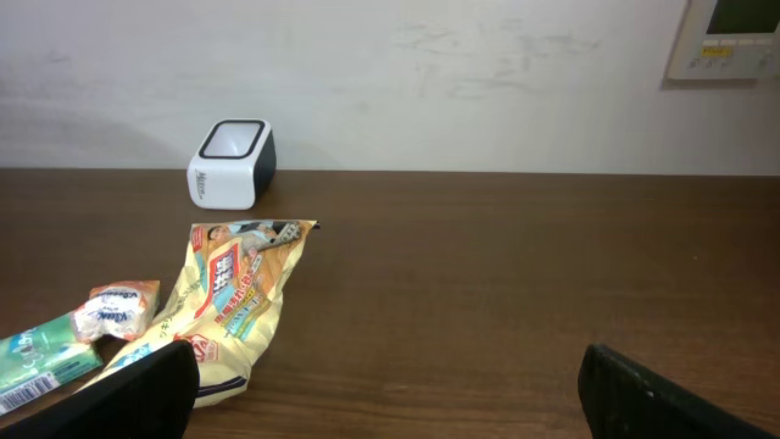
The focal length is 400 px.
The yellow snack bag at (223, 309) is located 10.1 in from the end effector's fingertips.
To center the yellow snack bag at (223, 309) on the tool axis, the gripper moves 5.1 in left and 4.9 in down.
